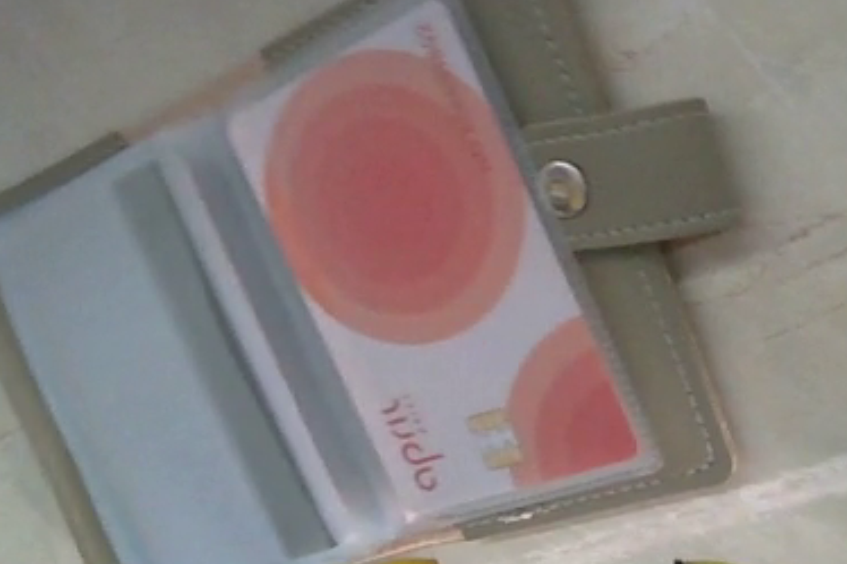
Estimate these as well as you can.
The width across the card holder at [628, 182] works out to 10.3 cm.
